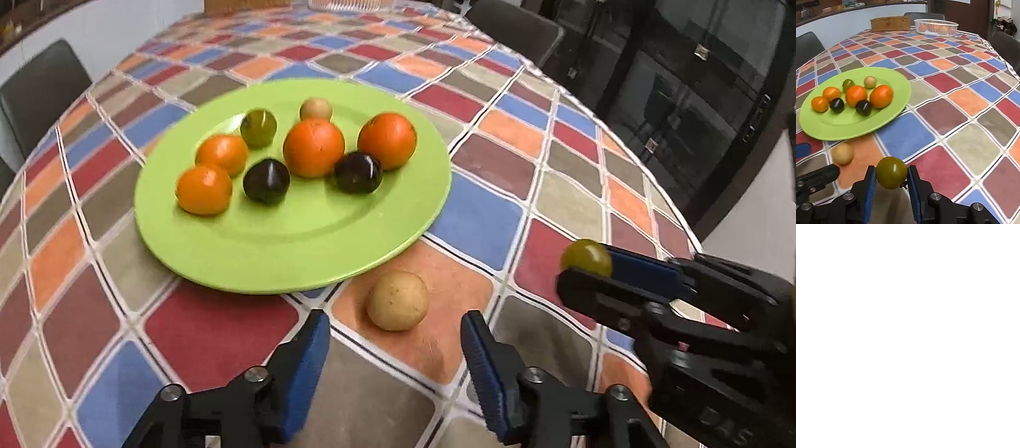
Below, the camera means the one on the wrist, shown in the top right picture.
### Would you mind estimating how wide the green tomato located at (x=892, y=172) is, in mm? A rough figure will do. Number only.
26

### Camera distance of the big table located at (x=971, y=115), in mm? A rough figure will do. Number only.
217

